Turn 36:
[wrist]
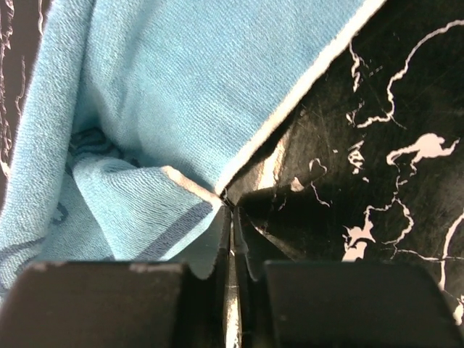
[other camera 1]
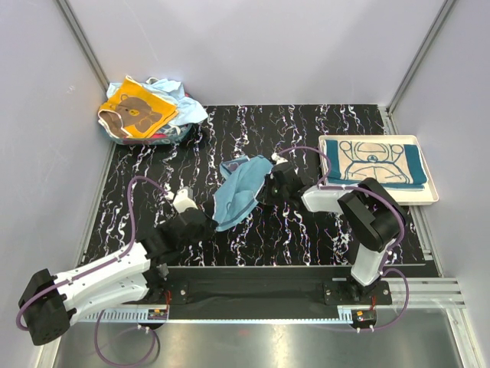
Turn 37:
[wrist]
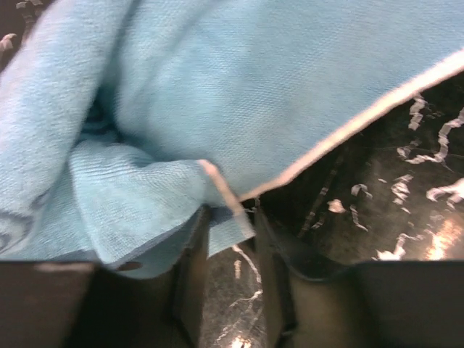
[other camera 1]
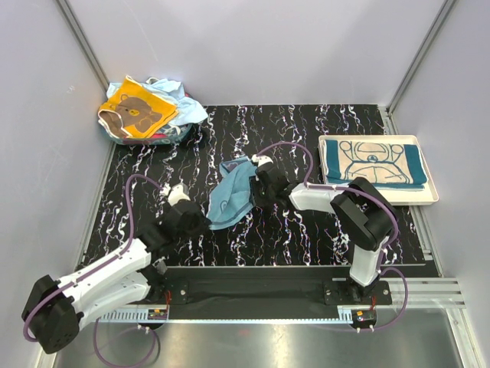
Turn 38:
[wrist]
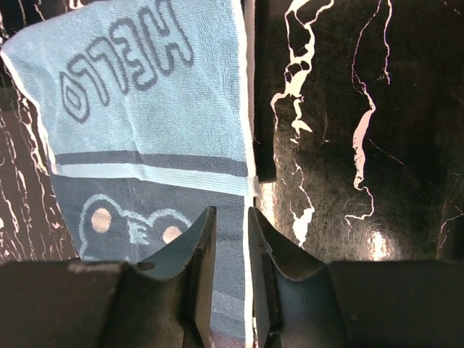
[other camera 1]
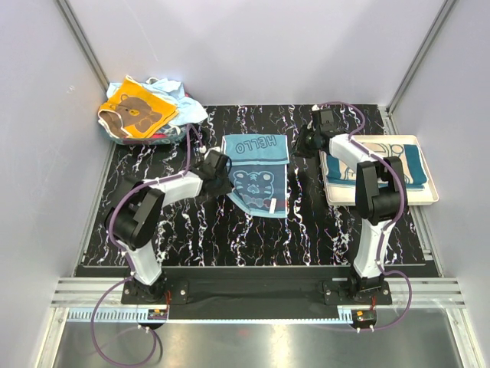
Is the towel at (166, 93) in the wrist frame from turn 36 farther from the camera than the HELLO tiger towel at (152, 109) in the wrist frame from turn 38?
No.
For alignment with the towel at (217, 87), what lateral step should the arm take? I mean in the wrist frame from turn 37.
6 mm to the left.
